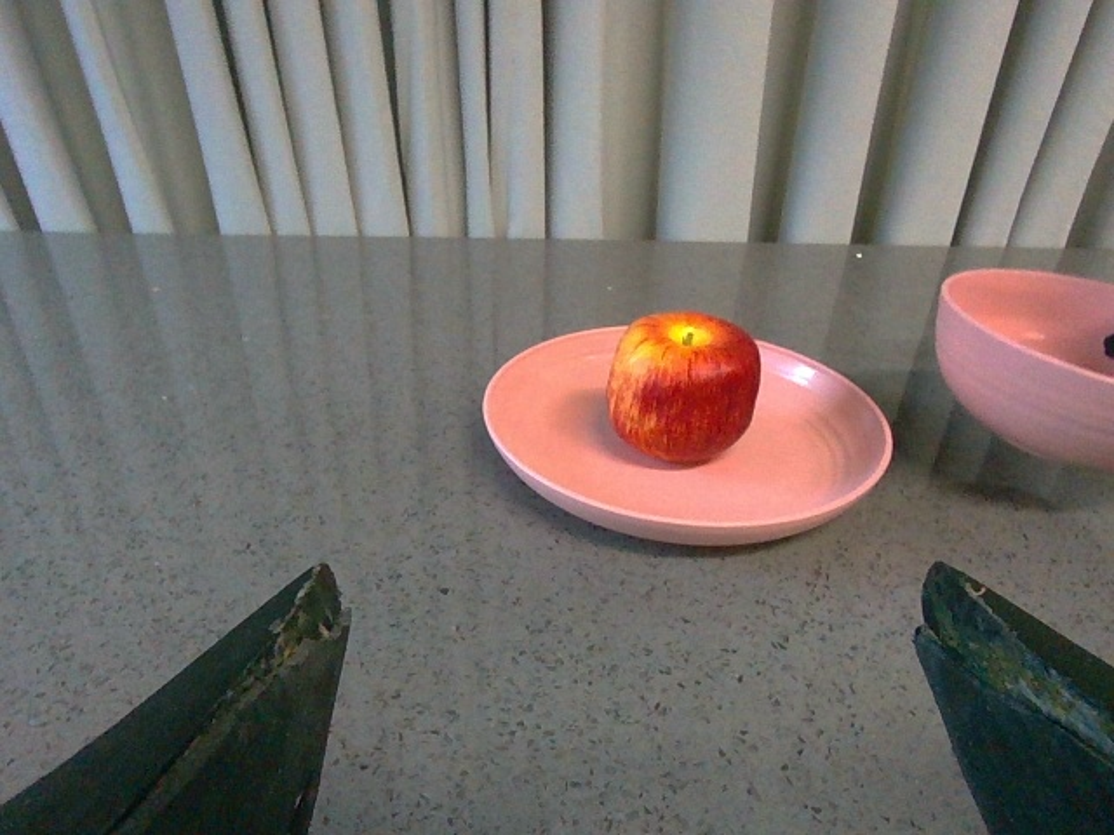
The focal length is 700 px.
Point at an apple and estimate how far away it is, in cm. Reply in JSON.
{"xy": [684, 387], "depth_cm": 29.8}
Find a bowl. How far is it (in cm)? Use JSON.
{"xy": [1027, 366], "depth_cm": 27.3}
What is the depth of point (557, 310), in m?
0.542
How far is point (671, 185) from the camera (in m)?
0.709
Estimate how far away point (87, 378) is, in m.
0.422
